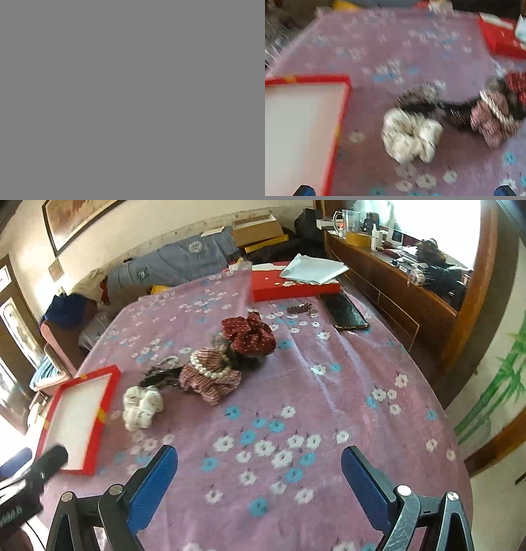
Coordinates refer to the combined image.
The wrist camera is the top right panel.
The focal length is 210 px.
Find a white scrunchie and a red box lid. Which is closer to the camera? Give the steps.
White scrunchie: pixel (410, 138), depth ≈ 29.1 cm
Red box lid: pixel (509, 42), depth ≈ 50.0 cm
Comparison: 29.1 < 50.0
Closer: white scrunchie
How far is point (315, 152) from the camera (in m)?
0.304
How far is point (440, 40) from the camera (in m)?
0.549
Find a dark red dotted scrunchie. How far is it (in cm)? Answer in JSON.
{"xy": [520, 88], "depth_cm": 30.9}
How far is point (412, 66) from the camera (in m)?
0.462
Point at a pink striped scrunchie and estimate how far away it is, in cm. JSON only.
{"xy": [489, 122], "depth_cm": 29.8}
